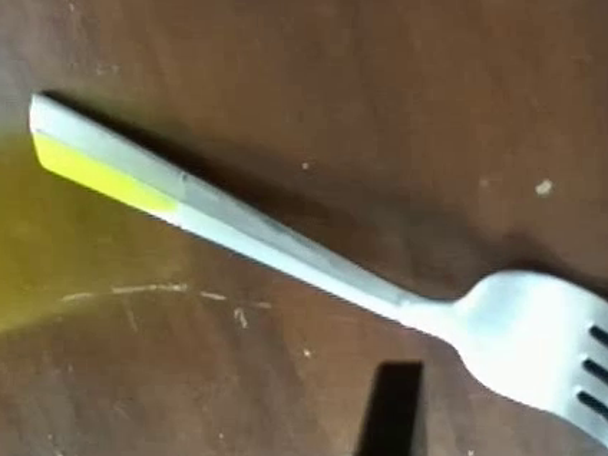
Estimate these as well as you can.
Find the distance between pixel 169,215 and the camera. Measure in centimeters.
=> ~24.5cm
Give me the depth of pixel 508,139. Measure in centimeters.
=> ~18.1cm
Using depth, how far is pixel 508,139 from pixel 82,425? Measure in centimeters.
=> ~17.2cm
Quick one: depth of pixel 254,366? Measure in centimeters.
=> ~24.8cm
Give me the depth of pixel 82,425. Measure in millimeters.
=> ~305mm
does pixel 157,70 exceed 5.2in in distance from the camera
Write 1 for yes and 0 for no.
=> 1
